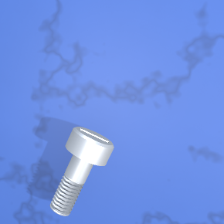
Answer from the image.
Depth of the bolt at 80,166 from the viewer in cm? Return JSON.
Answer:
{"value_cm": 21.4}
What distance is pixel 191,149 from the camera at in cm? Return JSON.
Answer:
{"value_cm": 23.6}
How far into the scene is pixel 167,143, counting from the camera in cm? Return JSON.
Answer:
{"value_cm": 23.5}
